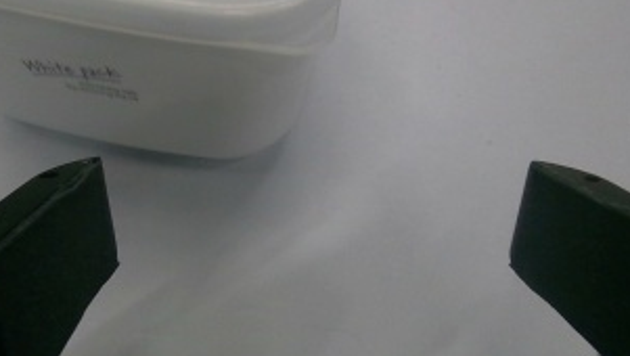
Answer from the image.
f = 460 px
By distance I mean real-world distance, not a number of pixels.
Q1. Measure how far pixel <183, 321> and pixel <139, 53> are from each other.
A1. ~6.8 cm

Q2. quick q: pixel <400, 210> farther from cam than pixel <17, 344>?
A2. yes

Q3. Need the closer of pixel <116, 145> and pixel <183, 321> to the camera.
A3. Pixel <183, 321>, it seems.

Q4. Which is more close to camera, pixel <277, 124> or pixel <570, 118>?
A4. Pixel <277, 124>, by the look of it.

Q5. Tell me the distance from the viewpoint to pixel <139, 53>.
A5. It's about 10.0 cm away.

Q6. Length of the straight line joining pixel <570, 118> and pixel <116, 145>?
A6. About 16.6 cm apart.

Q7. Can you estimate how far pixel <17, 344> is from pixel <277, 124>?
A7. Close to 9.5 cm.

